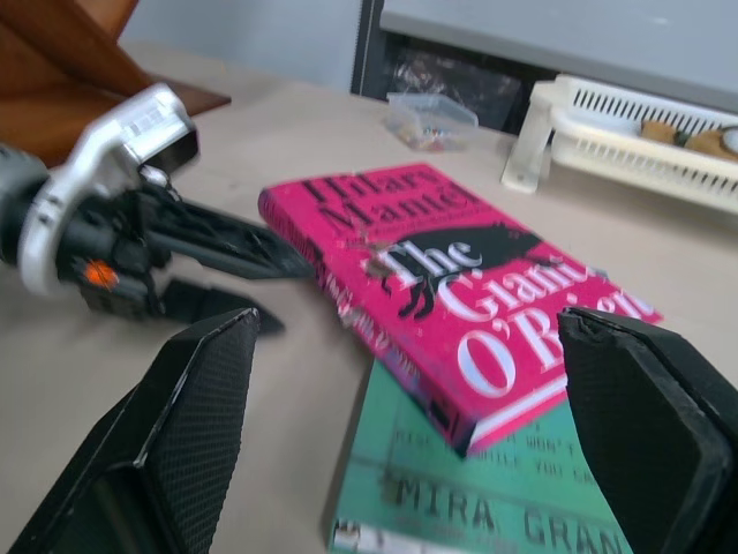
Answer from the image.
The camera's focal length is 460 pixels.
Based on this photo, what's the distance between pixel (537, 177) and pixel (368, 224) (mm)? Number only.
343
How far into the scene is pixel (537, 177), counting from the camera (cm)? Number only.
56.4
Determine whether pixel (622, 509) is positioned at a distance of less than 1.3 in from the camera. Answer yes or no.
no
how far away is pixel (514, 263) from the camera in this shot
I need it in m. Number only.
0.301
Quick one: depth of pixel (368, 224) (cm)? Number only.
31.3
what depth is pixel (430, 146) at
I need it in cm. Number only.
58.8
